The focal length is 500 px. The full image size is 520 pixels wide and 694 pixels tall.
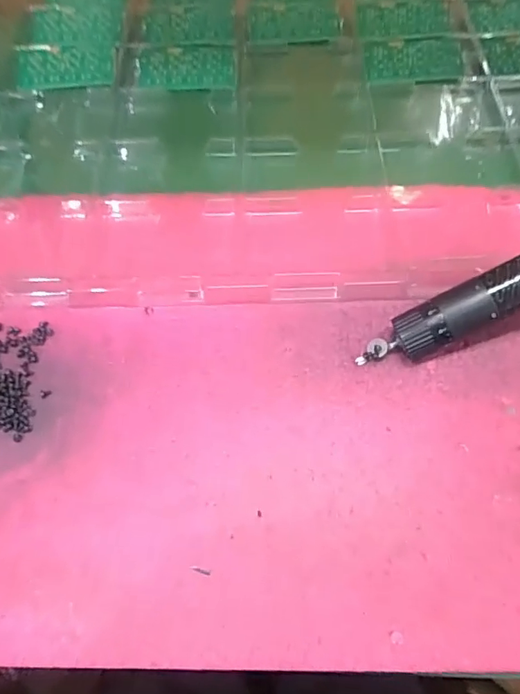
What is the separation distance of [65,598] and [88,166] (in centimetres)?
33.2

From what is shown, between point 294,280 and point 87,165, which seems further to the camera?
point 87,165

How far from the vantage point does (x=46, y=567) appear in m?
0.297

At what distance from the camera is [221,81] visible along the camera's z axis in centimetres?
47.7

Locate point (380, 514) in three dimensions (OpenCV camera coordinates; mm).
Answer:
(73, 101, 308)

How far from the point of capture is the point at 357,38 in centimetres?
50.0

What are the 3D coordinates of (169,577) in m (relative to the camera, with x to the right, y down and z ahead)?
(-0.051, 0.132, 0.293)

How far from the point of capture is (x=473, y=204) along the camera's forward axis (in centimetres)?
41.1

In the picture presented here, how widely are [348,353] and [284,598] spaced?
6.31 inches

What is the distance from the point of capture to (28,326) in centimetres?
36.6

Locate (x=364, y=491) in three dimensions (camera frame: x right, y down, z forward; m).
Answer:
(0.065, 0.089, 0.314)

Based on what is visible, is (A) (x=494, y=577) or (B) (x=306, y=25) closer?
(A) (x=494, y=577)

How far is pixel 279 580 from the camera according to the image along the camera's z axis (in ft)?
0.970

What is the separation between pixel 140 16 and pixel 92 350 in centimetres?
38.1

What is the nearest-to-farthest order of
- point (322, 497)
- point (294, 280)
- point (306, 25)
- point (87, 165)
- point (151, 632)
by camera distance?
point (151, 632) → point (322, 497) → point (294, 280) → point (87, 165) → point (306, 25)

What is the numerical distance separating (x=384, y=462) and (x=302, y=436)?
54 mm

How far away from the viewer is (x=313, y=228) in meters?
0.400

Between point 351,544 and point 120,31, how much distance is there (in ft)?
1.714

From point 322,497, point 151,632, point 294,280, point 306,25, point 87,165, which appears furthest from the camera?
point 306,25

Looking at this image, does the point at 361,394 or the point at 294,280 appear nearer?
the point at 361,394

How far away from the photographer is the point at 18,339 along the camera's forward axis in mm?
362

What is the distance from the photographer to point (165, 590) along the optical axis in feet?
0.952

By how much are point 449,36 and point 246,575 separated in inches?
20.69
